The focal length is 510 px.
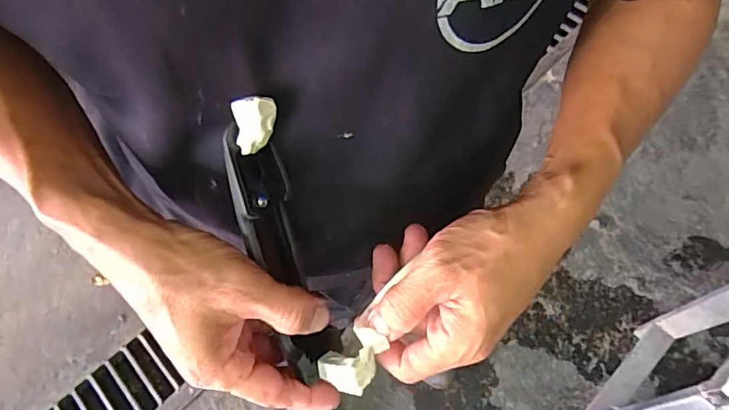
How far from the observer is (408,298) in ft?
0.95

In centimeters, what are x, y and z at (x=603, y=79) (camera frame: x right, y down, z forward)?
(15.8, -8.3, 33.6)

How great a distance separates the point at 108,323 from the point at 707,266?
1684 mm

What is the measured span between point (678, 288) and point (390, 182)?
53.14 inches

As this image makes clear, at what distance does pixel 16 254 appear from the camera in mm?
1513

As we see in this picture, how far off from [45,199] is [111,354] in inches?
50.34

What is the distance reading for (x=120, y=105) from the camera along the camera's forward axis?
0.28 m

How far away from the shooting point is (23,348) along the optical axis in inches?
54.62

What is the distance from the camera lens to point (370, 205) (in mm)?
337

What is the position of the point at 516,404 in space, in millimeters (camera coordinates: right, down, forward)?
(378, 495, 1261)

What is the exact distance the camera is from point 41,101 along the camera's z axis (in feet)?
1.07

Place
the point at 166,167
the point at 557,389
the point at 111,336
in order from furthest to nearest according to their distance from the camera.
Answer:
the point at 111,336 → the point at 557,389 → the point at 166,167

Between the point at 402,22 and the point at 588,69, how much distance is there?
0.18m

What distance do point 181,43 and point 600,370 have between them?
53.02 inches

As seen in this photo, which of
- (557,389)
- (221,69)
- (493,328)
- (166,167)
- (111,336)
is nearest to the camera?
(221,69)

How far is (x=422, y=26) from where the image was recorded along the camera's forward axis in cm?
23.7

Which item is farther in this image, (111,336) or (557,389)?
(111,336)

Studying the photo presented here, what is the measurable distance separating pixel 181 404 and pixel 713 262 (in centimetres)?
149.6

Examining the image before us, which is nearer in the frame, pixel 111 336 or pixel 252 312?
pixel 252 312

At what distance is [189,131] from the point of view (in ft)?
0.91

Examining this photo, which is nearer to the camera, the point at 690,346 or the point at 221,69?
the point at 221,69

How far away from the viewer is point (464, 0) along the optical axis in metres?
0.23

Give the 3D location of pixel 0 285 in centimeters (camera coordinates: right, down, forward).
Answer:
(-106.1, 23.4, 147.8)
